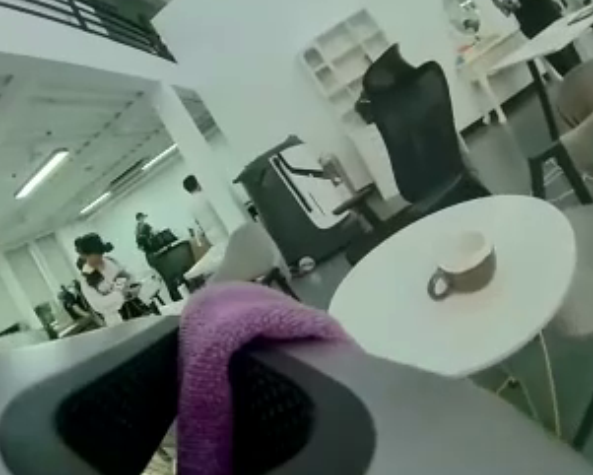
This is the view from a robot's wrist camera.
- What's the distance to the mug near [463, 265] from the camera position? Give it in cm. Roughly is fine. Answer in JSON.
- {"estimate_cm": 53}
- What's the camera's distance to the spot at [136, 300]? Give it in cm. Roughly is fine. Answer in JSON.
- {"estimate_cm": 214}
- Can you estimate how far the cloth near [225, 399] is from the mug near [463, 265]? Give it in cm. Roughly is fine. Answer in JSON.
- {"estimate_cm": 53}
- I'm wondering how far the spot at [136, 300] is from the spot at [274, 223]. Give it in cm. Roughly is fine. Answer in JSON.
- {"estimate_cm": 138}
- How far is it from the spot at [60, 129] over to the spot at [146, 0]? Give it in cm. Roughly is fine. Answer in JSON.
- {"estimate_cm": 312}
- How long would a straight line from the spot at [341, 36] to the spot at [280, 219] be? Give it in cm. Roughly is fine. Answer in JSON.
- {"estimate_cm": 230}
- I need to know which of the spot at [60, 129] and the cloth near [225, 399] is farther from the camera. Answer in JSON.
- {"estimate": "spot at [60, 129]"}
